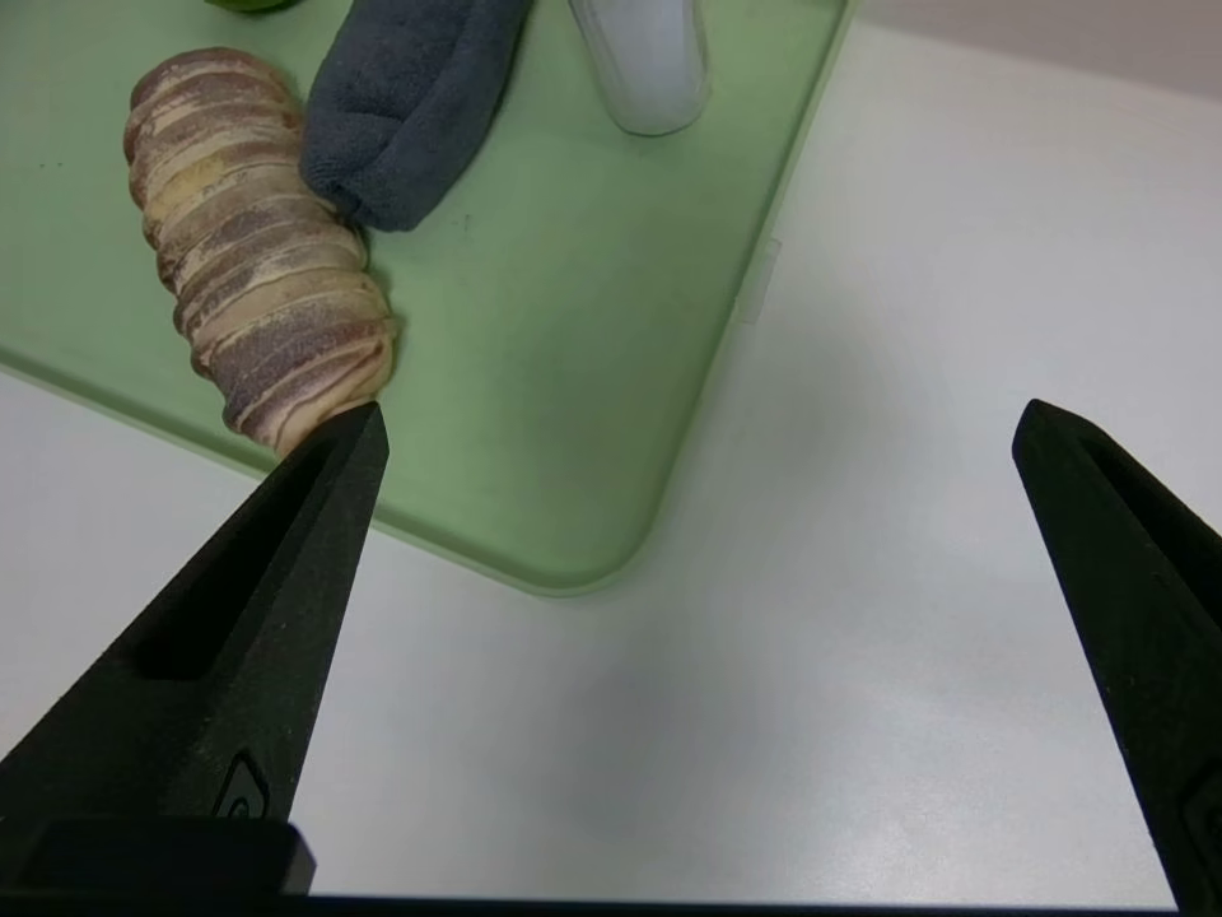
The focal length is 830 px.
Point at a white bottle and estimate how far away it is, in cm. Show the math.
Location: (651, 78)
Edge pixels: (595, 69), (706, 57)
Size in the image = √((706 − 595)² + (69 − 57)²) = 112 px
True size ≈ 3.7 cm
Distance from the camera = focal length × true size / size in the image = 830 × 3.7 / 112 = 27.4 cm
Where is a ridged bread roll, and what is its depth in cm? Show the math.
Location: (283, 322)
Edge pixels: (163, 284), (330, 211)
Size in the image = √((330 − 163)² + (284 − 211)²) = 182 px
True size ≈ 6.3 cm
Distance from the camera = focal length × true size / size in the image = 830 × 6.3 / 182 = 28.7 cm
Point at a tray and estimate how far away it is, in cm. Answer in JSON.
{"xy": [565, 275], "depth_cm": 29.5}
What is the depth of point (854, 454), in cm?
27.1
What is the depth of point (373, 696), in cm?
28.8
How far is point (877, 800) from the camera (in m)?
0.255
